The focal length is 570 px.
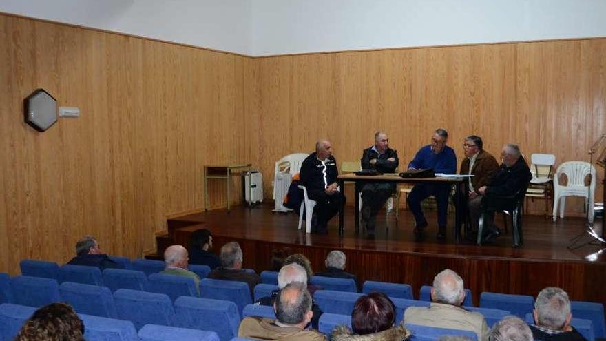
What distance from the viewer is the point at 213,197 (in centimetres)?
933

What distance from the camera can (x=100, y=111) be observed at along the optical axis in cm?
711

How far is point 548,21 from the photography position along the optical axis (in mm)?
8422

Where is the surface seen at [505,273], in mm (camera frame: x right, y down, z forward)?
(1924, 983, 5469)

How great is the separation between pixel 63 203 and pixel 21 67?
5.18 feet

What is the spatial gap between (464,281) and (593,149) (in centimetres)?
358

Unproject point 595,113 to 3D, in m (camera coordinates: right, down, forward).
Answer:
(4.23, -0.83, 8.31)

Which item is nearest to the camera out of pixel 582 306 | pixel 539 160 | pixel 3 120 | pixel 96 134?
pixel 582 306

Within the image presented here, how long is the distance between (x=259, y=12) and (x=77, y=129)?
4557mm

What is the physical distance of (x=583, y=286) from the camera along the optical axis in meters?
5.32

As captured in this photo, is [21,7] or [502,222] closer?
[21,7]

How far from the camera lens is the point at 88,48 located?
6914 millimetres

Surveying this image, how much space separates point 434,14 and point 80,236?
612 centimetres

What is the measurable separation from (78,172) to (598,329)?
18.4ft

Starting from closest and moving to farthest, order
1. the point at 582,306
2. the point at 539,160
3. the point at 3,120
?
the point at 582,306 < the point at 3,120 < the point at 539,160

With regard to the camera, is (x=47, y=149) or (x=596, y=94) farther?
(x=596, y=94)

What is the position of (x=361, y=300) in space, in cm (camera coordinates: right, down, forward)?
(26, 58, 255)

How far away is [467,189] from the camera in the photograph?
620 centimetres

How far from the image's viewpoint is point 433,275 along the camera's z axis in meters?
5.66

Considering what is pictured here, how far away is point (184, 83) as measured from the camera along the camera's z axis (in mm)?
8609

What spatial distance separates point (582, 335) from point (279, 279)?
1644mm

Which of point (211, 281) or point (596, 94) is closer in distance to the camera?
point (211, 281)

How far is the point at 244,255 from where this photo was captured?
6.62 m
